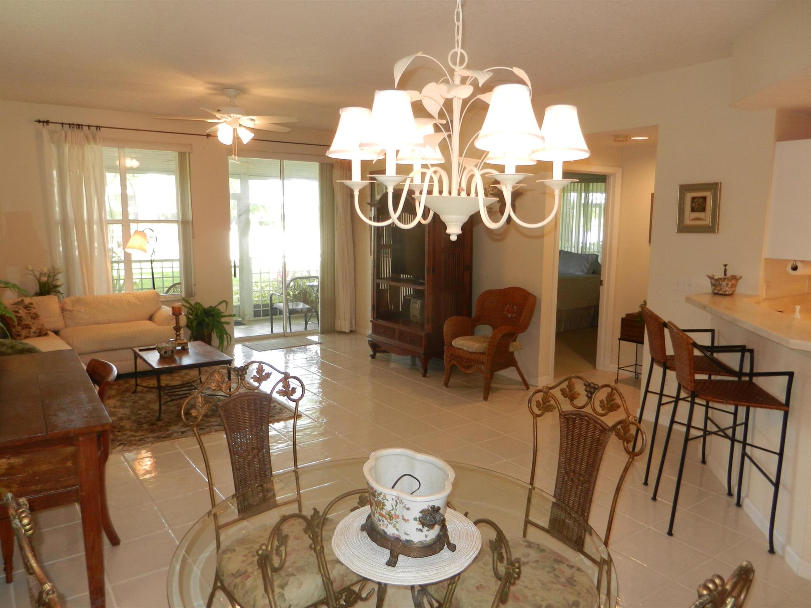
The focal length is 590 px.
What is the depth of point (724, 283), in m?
3.89
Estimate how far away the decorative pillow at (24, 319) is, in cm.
526.4
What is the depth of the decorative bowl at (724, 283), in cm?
396.3
